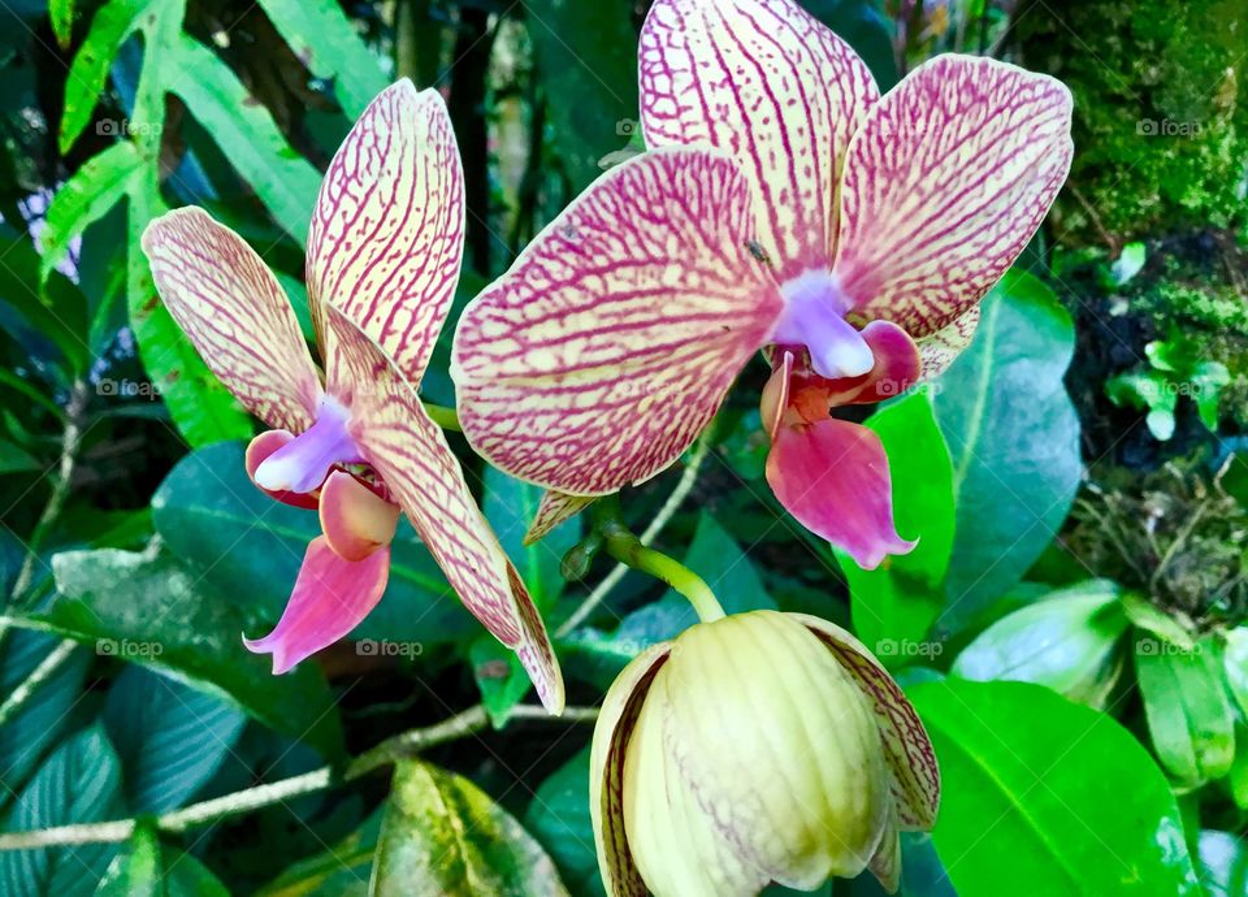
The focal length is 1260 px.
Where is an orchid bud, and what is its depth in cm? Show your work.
Position in the image: (757, 762)
Edges: (590, 785), (926, 739)
Size in the image = sqrt((926 - 590)^2 + (785 - 739)^2) = 339 px
Physical size ≈ 4.1 cm
Distance from the camera = focal length * physical size / size in the image = 1260 * 4.1 / 339 = 15.2 cm
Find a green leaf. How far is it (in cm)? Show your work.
Position in the image: (1009, 443)
Edges: (973, 618), (1027, 274)
Size in the image = sqrt((1027 - 973)^2 + (618 - 274)^2) = 348 px
Physical size ≈ 6.8 cm
Distance from the camera = focal length * physical size / size in the image = 1260 * 6.8 / 348 = 24.6 cm
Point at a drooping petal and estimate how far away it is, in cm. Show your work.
Position in the image: (437, 497)
Edges: (324, 310), (562, 707)
Size in the image = sqrt((562 - 324)^2 + (707 - 310)^2) = 463 px
Physical size ≈ 5.6 cm
Distance from the camera = focal length * physical size / size in the image = 1260 * 5.6 / 463 = 15.2 cm
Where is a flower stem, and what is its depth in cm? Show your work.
Position in the image: (653, 560)
Edges: (594, 511), (722, 616)
Size in the image = sqrt((722 - 594)^2 + (616 - 511)^2) = 166 px
Physical size ≈ 2.3 cm
Distance from the camera = focal length * physical size / size in the image = 1260 * 2.3 / 166 = 17.5 cm
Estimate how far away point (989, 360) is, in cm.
24.8
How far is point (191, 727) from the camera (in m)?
0.25
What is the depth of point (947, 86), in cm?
15.8
